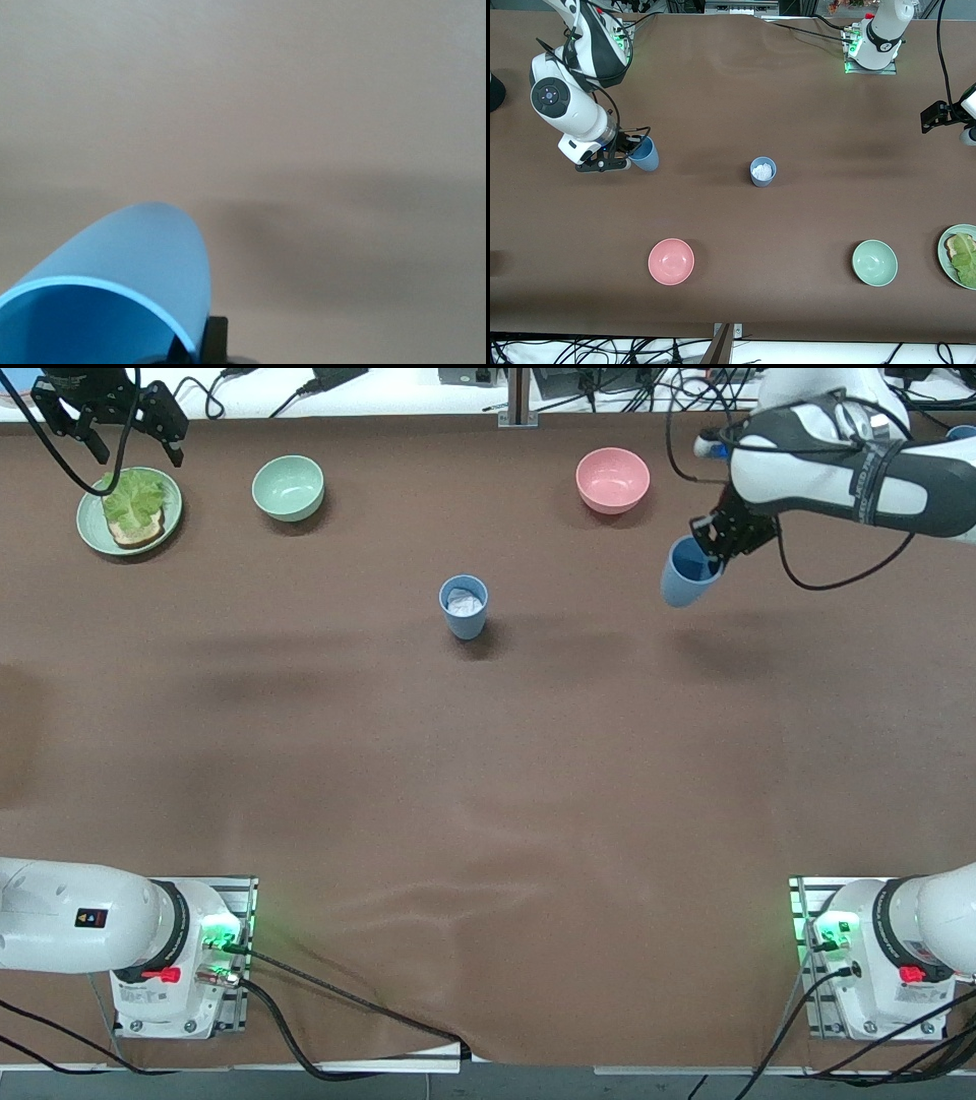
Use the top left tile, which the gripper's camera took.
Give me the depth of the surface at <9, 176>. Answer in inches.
That's 13.7 in.
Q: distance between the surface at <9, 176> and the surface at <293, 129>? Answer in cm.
approx 24.7 cm
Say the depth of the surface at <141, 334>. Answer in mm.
Its depth is about 188 mm.
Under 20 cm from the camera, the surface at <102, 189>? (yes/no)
no
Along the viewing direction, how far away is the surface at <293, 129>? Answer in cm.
Roughly 32.6 cm.
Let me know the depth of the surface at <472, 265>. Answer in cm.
It's about 34.5 cm away.
